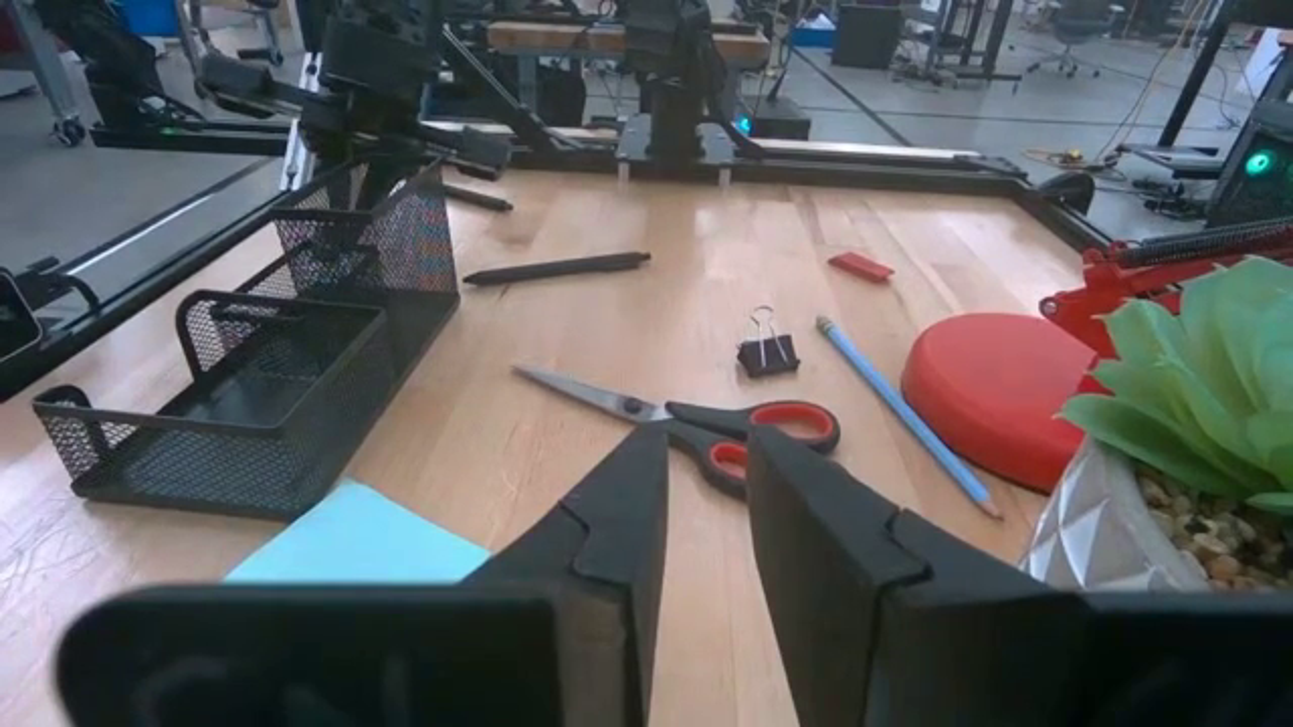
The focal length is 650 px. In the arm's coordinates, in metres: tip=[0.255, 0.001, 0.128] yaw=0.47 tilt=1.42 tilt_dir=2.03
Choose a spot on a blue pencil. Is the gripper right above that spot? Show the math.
Blue pencil: pixel (900, 410)
Where the gripper would land: below the image
Offset right in the image ≈ 0.135 m
Offset up in the image ≈ 0.210 m
Image right, in the arm's axes = (cos(yaw), sin(yaw)) = (cos(0.47), sin(0.47)) = (0.892, 0.453)
Image up, in the arm's axes = (-sin(yaw), cos(yaw)) = (-0.453, 0.892)
Move = offset right * image right + offset up * image up = 0.135 * (0.892, 0.453) + 0.210 * (-0.453, 0.892) = (0.025, 0.248) m
Goal = tip + move = (0.255, 0.001) + (0.025, 0.248) = (0.280, 0.249) m
Distance to move = sqrt(0.025^2 + 0.248^2) = 0.249 m
Lined up (within 0.02 m)? 0.249 >= 0.02, so no
